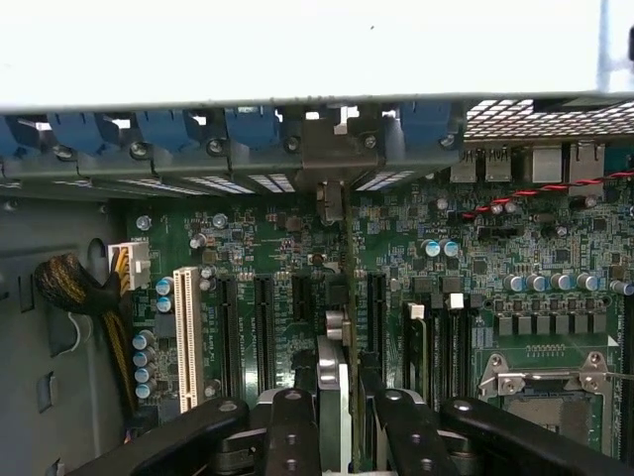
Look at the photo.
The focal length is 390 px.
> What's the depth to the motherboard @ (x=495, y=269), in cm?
21.3
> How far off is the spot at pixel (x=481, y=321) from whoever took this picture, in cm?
21.5
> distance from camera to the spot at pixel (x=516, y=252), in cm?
21.3
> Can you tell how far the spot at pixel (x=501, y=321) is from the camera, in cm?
20.9
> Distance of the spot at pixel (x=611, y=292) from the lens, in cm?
21.5
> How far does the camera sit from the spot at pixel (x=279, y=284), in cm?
21.4
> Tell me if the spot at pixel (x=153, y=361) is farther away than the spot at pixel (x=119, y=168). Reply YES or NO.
YES
